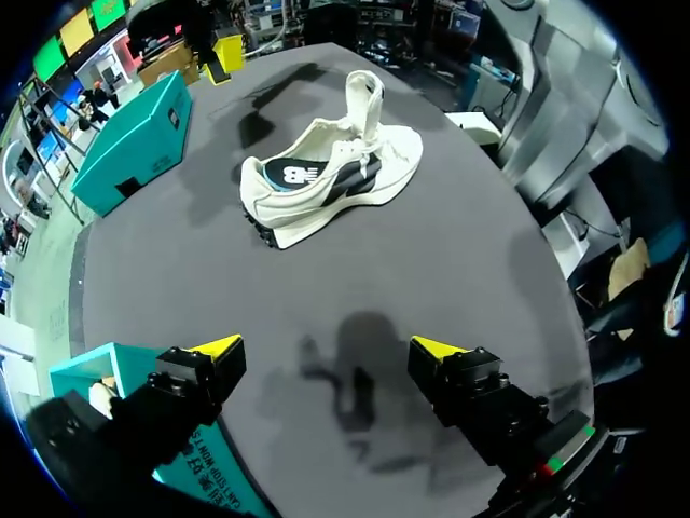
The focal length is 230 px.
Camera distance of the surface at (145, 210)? In camera coordinates, the surface at (145, 210) has a depth of 34.2 cm.
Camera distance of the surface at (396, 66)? In camera coordinates, the surface at (396, 66) has a depth of 196.7 cm.
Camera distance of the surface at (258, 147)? In camera coordinates, the surface at (258, 147) has a depth of 38.2 cm.
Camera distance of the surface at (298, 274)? In camera coordinates, the surface at (298, 274) has a depth of 28.7 cm.
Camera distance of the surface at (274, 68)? In camera coordinates, the surface at (274, 68) has a depth of 55.7 cm.
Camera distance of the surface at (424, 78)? In camera coordinates, the surface at (424, 78) has a depth of 190.9 cm.
